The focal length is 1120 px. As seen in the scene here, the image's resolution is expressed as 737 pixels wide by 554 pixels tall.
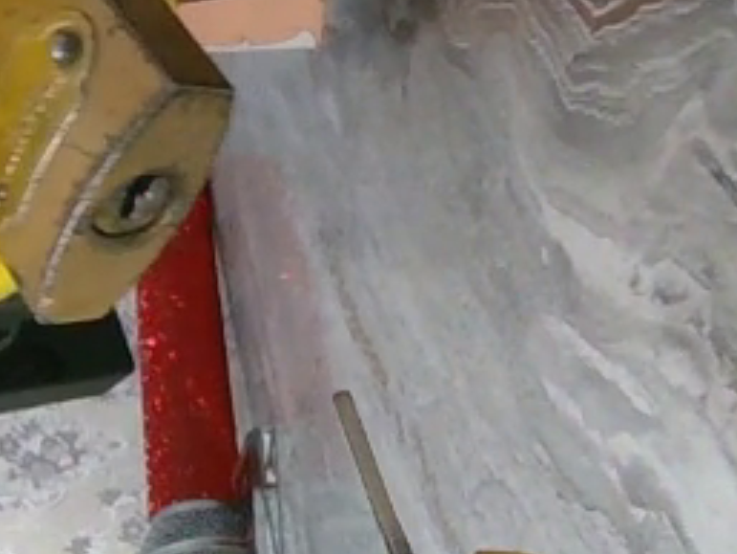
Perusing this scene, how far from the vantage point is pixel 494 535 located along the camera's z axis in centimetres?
19.2

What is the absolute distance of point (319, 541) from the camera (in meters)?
0.35

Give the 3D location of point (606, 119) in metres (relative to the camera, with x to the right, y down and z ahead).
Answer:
(0.030, -0.020, 0.137)

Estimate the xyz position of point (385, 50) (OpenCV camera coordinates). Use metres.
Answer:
(0.004, -0.048, 0.233)

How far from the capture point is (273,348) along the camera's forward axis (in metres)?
0.41

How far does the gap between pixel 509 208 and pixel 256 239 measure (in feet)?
0.87

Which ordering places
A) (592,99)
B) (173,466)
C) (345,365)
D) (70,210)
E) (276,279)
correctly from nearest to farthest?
(70,210), (592,99), (345,365), (276,279), (173,466)

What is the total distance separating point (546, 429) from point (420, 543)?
0.08m

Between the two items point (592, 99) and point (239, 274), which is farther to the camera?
point (239, 274)

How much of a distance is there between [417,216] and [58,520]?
0.50 m

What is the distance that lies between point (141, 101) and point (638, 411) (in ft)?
0.24

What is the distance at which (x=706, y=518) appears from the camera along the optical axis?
0.402 ft

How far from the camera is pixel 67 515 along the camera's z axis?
2.156ft

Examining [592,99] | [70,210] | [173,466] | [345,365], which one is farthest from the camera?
[173,466]

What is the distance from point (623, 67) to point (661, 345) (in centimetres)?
3.3

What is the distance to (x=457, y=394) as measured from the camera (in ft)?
0.67

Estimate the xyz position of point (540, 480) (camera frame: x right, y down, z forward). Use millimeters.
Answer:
(26, 30, 169)

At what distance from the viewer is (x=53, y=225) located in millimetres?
103

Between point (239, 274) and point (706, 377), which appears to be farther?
point (239, 274)

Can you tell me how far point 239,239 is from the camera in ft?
1.56

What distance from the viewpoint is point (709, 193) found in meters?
0.12

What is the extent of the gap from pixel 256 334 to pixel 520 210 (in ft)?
0.95

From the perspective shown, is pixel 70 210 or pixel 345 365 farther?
pixel 345 365
